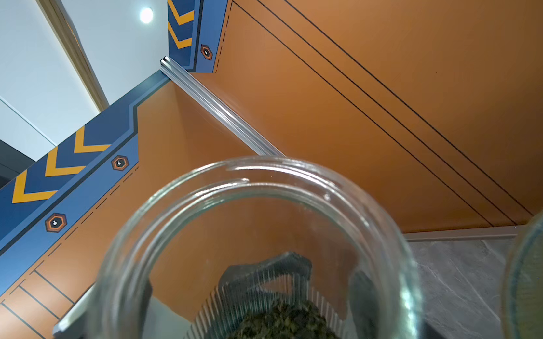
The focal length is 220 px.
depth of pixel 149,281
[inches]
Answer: 3.5 in.
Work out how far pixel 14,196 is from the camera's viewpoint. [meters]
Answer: 0.476 m.
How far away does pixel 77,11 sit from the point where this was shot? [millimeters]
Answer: 1308 mm.
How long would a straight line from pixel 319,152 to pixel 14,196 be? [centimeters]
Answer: 80.8 cm.
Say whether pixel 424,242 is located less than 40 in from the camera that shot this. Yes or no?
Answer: Yes.
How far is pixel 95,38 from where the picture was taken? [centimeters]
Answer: 153.3 cm.
